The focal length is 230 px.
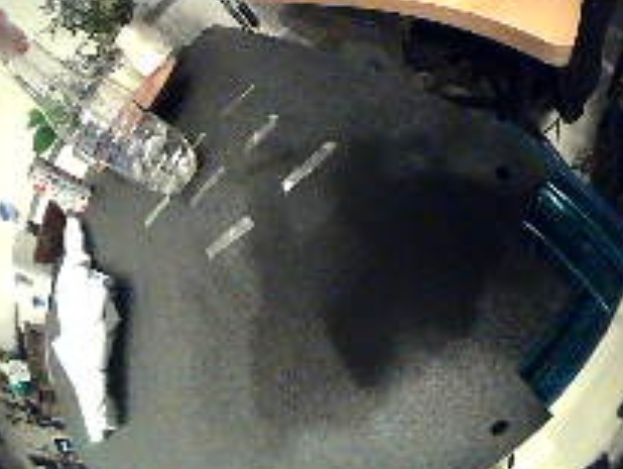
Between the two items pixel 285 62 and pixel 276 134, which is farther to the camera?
pixel 285 62

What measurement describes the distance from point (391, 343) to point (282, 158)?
13.7cm

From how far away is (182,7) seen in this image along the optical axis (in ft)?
1.222

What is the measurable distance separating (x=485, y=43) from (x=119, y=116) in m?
0.956

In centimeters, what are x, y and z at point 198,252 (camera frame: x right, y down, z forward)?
(-9.2, 1.7, 17.5)

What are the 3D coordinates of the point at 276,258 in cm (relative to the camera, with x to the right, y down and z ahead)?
(-2.2, 1.6, 14.2)

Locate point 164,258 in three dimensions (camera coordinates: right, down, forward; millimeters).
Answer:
(-139, 28, 194)

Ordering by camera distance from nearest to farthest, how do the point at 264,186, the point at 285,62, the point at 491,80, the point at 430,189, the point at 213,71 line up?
the point at 430,189
the point at 264,186
the point at 285,62
the point at 213,71
the point at 491,80

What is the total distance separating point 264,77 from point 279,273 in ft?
0.683

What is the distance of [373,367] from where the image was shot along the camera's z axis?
105 millimetres

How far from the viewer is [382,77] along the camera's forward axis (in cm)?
14.1

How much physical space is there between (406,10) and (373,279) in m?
0.318

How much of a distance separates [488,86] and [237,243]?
1.269 m

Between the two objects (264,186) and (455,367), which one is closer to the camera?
(455,367)

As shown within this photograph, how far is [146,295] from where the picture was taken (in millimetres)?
196

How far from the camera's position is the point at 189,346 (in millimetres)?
157

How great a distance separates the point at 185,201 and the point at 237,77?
0.566 ft

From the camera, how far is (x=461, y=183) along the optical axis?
0.343 ft

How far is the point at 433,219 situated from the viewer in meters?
0.108

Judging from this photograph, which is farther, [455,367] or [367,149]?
[367,149]

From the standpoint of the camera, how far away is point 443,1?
0.142 metres

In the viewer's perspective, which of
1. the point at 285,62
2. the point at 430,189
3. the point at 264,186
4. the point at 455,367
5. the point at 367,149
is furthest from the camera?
the point at 285,62

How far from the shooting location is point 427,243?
107mm
